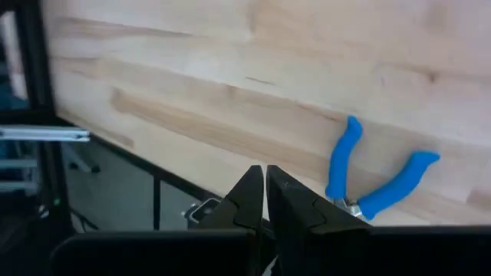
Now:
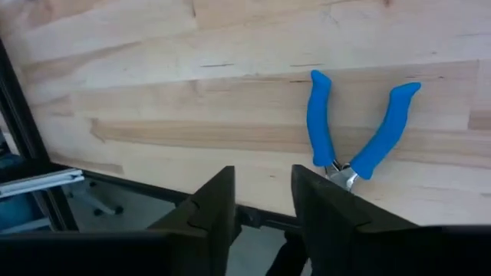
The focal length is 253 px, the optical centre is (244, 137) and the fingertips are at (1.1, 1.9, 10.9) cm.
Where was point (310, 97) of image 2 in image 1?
[341, 137]
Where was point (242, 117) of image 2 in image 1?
[270, 133]
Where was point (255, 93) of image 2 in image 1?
[289, 117]
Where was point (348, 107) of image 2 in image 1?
[369, 154]
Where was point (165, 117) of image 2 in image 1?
[193, 110]
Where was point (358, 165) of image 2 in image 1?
[365, 205]
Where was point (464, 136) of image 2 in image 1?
[462, 207]
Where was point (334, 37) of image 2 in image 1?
[378, 92]
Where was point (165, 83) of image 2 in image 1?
[204, 80]
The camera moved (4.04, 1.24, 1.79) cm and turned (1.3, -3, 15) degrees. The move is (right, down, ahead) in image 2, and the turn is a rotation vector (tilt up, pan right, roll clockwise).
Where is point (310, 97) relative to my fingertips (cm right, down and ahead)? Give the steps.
Same point in image 1: (341, 137)
Lens distortion: small
With the camera's turn undone = (341, 137) rotated by (-1.3, 3, -15) degrees = (354, 115)
Shift in x = 354 - 310 = 44 px
Pixels from centre = 354 - 244 = 110 px
Depth = (focal length * move right - pixels from centre * move ahead) / shift = (253 * 4.04 - 110 * 1.79) / 44 = (1022.12 - 196.9) / 44 = 825.22 / 44 = 18.8 cm
Right of the camera = (x - centre x) * depth / focal length = (310 - 244) * 18.8 / 253 = 4.9 cm
Down from the camera = (y - centre y) * depth / focal length = (97 - 137) * 18.8 / 253 = -3.0 cm
From the fingertips = (right, down, depth) - fingertips = (4.9, -3.0, 18.8) - (1.1, 1.9, 10.9) = (3.8, -4.9, 7.9) cm
Would closing now pinch that exact spot? no
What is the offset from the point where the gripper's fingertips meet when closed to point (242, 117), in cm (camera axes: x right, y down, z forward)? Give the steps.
Same point in image 1: (270, 133)
Lens distortion: small
With the camera's turn undone = (270, 133) rotated by (-1.3, 3, -15) degrees = (282, 130)
Shift in x = 282 - 242 = 40 px
Pixels from centre = 282 - 244 = 38 px
Depth = (focal length * move right - pixels from centre * move ahead) / shift = (253 * 4.04 - 38 * 1.79) / 40 = (1022.12 - 68.02) / 40 = 954.1 / 40 = 23.9 cm
Right of the camera = (x - centre x) * depth / focal length = (242 - 244) * 23.9 / 253 = -0.2 cm
Down from the camera = (y - centre y) * depth / focal length = (117 - 137) * 23.9 / 253 = -1.9 cm
From the fingertips = (right, down, depth) - fingertips = (-0.2, -1.9, 23.9) - (1.1, 1.9, 10.9) = (-1.3, -3.8, 13.0) cm
Would closing now pinch that exact spot? no
